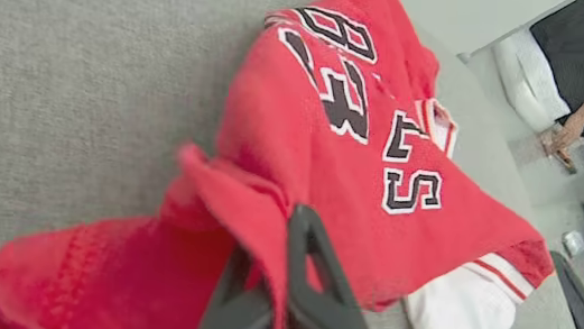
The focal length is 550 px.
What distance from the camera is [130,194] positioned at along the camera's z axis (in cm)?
19.2

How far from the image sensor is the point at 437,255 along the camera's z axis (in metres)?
0.301

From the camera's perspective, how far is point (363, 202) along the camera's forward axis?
0.834 ft

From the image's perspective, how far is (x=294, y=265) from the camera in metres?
0.092

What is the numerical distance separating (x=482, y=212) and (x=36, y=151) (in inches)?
10.40

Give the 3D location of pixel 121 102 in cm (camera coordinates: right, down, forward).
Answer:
(-6.5, -2.3, 20.6)

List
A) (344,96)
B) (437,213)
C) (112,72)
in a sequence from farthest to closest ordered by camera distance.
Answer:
(437,213)
(344,96)
(112,72)

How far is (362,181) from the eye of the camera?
0.260 meters

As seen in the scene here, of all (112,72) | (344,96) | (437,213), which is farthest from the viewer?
(437,213)

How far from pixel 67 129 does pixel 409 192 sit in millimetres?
178

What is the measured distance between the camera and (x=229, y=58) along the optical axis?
0.270m

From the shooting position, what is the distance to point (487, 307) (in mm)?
343

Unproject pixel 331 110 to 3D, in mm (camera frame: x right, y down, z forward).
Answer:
(18, -25, 259)

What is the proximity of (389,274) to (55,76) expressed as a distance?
16.8cm

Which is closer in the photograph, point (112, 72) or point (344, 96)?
point (112, 72)

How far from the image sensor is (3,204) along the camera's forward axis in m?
0.155

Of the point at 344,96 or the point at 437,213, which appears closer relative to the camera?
the point at 344,96

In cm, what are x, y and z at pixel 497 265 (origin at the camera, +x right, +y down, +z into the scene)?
(13.2, 6.5, 35.8)

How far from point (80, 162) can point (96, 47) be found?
52mm

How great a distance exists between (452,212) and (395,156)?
56 millimetres

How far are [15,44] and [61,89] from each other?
20mm

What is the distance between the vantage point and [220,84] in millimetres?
255
